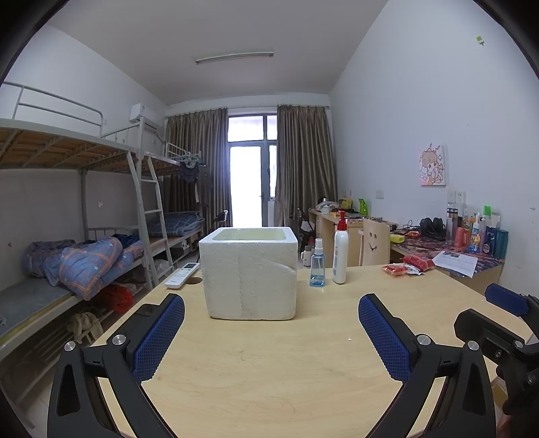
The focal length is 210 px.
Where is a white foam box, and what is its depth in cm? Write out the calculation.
Position in the image: (249, 275)
Opposite edges: (201, 273), (296, 273)
Apparent size = 296 - 201 = 95 px
Actual size ≈ 17.5 cm
Distance from the camera = focal length × actual size / apparent size = 210 × 17.5 / 95 = 38.7 cm
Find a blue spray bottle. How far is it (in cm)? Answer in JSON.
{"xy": [317, 263], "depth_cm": 52.9}
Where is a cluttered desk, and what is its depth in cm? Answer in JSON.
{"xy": [448, 243], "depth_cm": 87.3}
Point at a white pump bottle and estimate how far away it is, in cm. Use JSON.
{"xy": [340, 249], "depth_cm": 52.8}
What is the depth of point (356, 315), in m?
0.38
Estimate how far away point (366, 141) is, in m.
2.23
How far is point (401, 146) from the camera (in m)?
1.51
